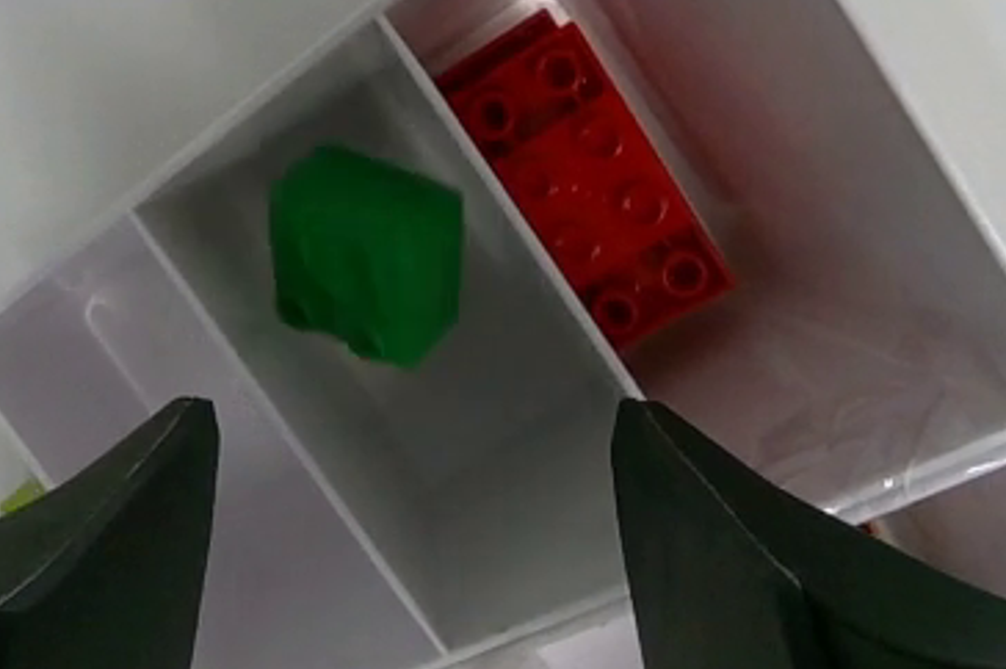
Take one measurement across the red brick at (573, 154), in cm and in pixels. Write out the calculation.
Physical span ≈ 7.1 cm
Endpoints: (495, 37), (682, 317)
Apparent span = sqrt((682 - 495)^2 + (317 - 37)^2) = 337 px
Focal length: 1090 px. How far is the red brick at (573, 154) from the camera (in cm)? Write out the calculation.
Depth = focal length * physical span / apparent span = 1090 * 7.1 / 337 = 23.0 cm
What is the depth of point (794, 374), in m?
0.193
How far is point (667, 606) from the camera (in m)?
0.118
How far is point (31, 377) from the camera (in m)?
0.216
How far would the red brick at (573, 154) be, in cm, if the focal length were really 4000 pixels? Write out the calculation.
Depth = focal length * physical span / apparent span = 4000 * 7.1 / 337 = 84.3 cm
